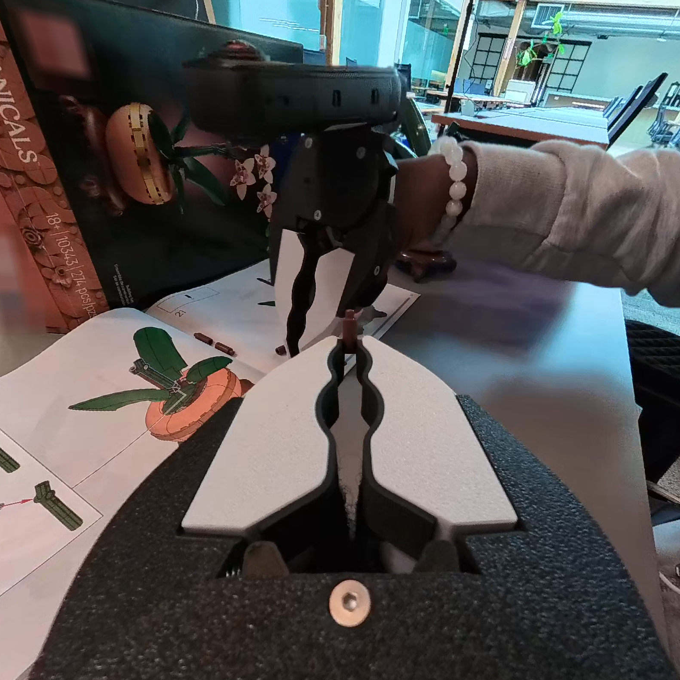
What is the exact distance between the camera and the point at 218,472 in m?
0.073

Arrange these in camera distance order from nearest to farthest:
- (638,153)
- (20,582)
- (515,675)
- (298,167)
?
(515,675)
(20,582)
(298,167)
(638,153)

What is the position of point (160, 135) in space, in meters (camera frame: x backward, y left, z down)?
(-0.263, 0.128, -0.145)

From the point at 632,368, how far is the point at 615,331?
77 millimetres

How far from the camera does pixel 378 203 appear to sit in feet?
0.660

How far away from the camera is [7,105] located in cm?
19.5

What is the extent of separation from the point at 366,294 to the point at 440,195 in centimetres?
8.2

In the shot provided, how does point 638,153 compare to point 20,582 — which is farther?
point 638,153

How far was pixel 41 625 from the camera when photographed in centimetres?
12.6

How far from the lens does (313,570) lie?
147 millimetres

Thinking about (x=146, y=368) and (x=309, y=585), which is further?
(x=146, y=368)

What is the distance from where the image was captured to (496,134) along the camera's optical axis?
1537 millimetres

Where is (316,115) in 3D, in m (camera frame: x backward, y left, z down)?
(-0.165, 0.010, -0.101)

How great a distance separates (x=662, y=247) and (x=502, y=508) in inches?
11.95

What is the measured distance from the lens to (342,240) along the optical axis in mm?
221

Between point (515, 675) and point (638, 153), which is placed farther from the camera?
point (638, 153)

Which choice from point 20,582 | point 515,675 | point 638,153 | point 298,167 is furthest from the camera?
point 638,153

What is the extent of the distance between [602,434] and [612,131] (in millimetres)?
2073

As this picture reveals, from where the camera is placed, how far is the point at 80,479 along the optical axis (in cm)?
17.4

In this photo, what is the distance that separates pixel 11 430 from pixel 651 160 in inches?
17.85

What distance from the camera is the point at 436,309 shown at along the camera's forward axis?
0.351m

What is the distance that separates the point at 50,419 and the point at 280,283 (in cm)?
15.9

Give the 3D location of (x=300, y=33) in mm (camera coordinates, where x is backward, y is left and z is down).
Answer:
(-4608, 477, -3793)
